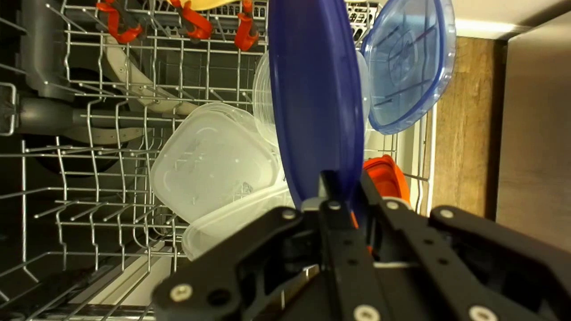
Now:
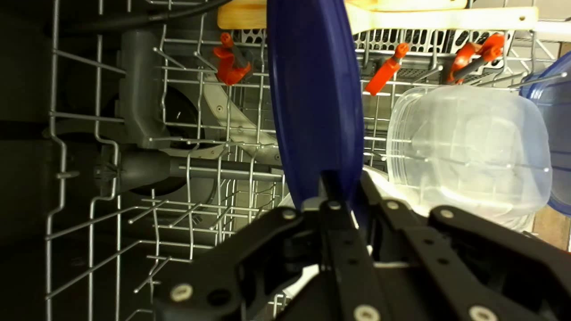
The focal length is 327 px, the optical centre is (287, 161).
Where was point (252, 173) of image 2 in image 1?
[146, 118]
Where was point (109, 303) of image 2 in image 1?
[14, 237]
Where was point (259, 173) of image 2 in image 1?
[152, 118]
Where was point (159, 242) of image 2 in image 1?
[67, 188]
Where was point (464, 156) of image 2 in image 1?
hidden
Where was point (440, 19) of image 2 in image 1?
out of view
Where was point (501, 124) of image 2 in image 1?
hidden
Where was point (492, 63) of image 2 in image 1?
hidden
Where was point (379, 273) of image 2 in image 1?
on the gripper
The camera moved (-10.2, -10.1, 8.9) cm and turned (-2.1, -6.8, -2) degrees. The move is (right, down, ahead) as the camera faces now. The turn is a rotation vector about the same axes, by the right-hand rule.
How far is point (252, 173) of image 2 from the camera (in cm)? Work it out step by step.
In image 1: (146, 118)
Lens distortion: small
Without the rotation = (146, 118) rotated by (2.1, 6.8, 2) degrees = (191, 104)
Disparity in y = 104 - 173 = -69 px
Pixels from centre = 104 - 161 = -57 px
Depth = (focal length × move down - pixels from centre × move ahead) / disparity = (327 × (-10.1) - (-57) × 8.9) / (-69) = (-3302.7 - (-507.3)) / (-69) = -2795.4 / (-69) = 40.5 cm
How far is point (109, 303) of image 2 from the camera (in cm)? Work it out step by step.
In image 1: (14, 237)
Lens distortion: small
Without the rotation = (14, 237) rotated by (2.1, 6.8, 2) degrees = (74, 211)
Disparity in y = 211 - 303 = -92 px
Pixels from centre = 211 - 161 = 50 px
Depth = (focal length × move down - pixels from centre × move ahead) / disparity = (327 × (-10.1) - 50 × 8.9) / (-92) = (-3302.7 - 445) / (-92) = -3747.7 / (-92) = 40.7 cm
